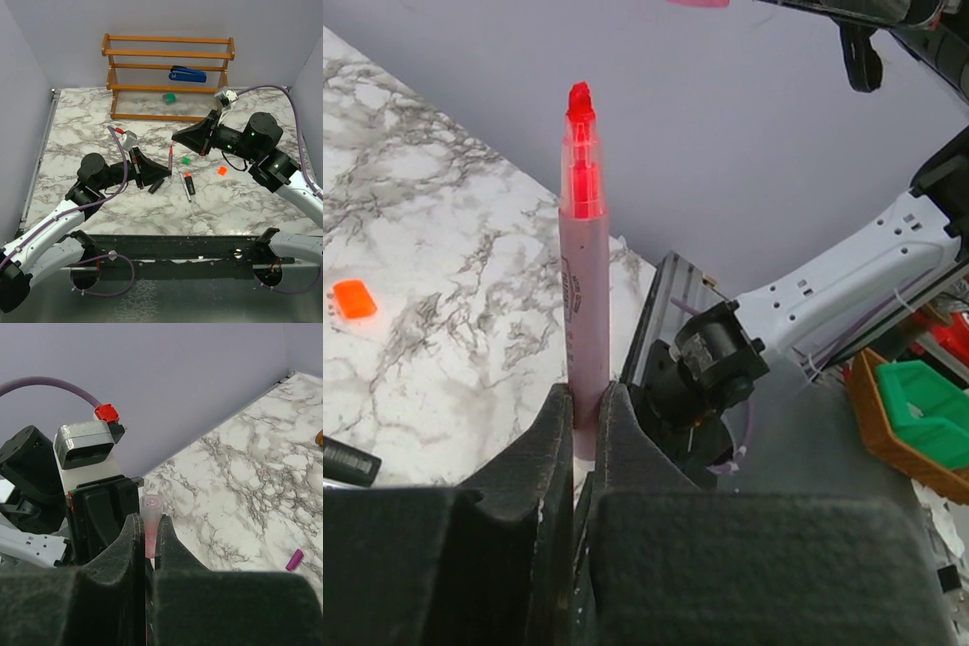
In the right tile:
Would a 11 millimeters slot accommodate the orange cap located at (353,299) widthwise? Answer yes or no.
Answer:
No
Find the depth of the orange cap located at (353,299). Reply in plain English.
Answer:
Maybe 448 millimeters.
